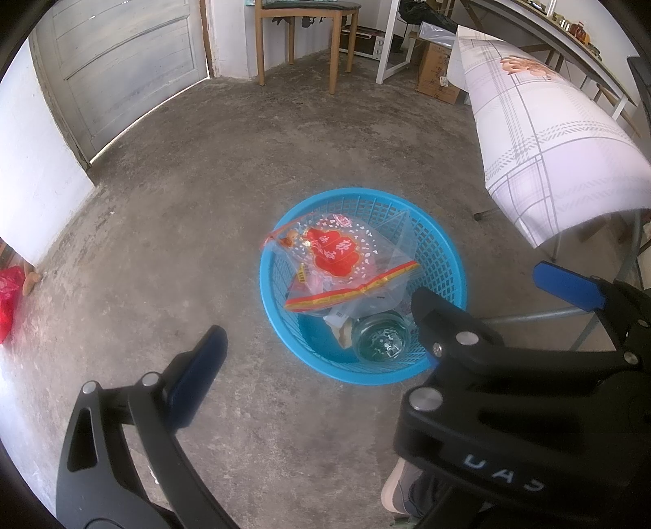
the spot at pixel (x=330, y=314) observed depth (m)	0.340
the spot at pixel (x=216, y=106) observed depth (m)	0.832
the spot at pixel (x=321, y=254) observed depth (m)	0.248
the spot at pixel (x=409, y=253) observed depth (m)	0.298
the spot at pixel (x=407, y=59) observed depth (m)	1.224
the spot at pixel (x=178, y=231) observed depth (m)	0.534
